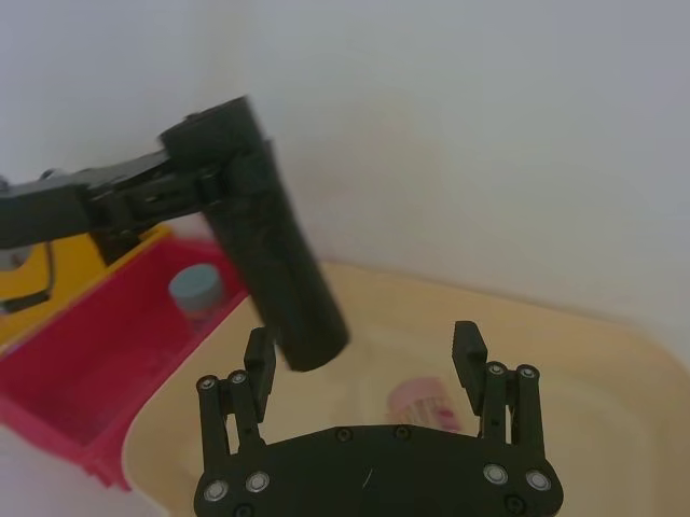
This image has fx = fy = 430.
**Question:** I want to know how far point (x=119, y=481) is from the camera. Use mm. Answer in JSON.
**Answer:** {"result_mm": 336}

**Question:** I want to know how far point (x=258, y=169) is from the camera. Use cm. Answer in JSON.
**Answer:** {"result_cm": 19.4}

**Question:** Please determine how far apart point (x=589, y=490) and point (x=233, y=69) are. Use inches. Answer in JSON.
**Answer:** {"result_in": 17.1}

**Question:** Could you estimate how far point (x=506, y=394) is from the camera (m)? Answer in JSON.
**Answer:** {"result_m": 0.144}

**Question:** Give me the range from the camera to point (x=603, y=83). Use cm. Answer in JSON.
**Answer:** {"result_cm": 24.0}

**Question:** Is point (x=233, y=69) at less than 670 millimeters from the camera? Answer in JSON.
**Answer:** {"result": true}

